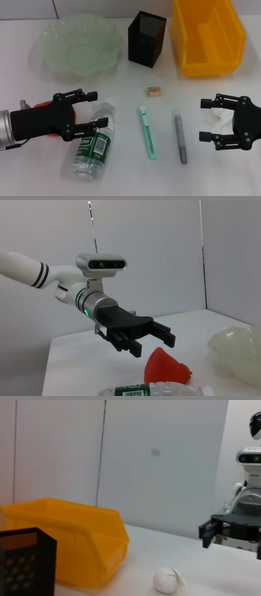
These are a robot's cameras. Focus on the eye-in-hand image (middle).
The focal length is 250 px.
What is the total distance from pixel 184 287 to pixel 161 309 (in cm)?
12.3

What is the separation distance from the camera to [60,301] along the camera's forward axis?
84.7cm

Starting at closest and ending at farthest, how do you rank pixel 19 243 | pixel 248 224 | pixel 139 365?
pixel 139 365 → pixel 248 224 → pixel 19 243

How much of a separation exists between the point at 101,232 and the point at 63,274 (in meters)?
0.363

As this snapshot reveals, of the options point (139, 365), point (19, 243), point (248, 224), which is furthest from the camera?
point (19, 243)

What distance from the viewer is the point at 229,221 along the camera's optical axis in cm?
76.7

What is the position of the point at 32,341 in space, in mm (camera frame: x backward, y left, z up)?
(-852, 345, -148)

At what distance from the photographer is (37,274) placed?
1.659 feet

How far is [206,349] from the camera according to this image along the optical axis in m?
0.622

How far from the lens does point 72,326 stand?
0.873m

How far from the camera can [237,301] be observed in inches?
31.36

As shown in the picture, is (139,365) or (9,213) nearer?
(139,365)

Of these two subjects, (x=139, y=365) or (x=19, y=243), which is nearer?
(x=139, y=365)

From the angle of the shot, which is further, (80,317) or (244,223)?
(80,317)

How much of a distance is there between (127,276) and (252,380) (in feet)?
1.832

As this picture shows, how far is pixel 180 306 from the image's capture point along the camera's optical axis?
0.974m

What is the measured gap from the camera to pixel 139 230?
34.53 inches

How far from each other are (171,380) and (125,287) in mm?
504

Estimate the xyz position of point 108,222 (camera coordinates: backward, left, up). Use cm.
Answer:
(-84.7, 8.4, 25.9)

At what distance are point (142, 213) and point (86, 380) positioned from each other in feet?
1.938

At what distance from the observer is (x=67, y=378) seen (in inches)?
21.94

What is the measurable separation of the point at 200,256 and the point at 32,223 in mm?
600

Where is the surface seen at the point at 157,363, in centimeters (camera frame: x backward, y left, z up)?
(-46.9, -4.5, -12.2)
